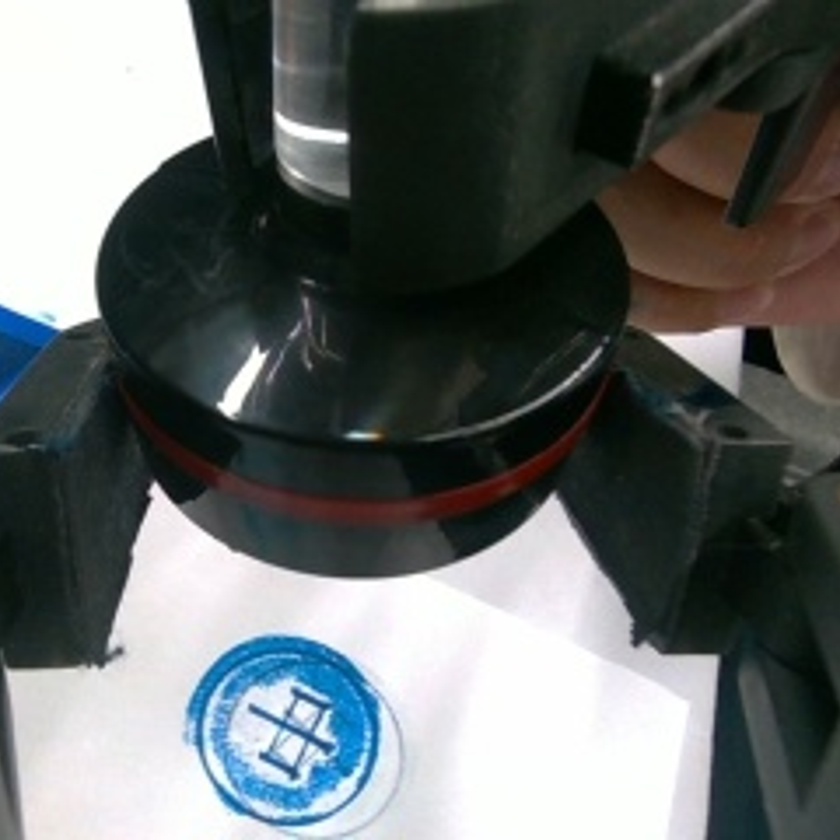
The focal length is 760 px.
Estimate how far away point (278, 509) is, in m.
0.071
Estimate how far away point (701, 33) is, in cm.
6.0
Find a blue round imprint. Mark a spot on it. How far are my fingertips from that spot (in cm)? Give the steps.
Where the fingertips would meet: at (341, 387), depth ~ 10.8 cm
Blue round imprint: at (295, 736), depth ~ 16.6 cm
Ahead = object depth - fingertip depth = 16.6 - 10.8 = 5.8 cm
Right of the fingertips ~ -0.8 cm
Down from the fingertips ~ 7.4 cm
Straight-line distance = sqrt(ahead**2 + right**2 + down**2) = sqrt(5.8**2 + (-0.8)**2 + 7.4**2) = 9.4 cm
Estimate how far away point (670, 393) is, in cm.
7.6
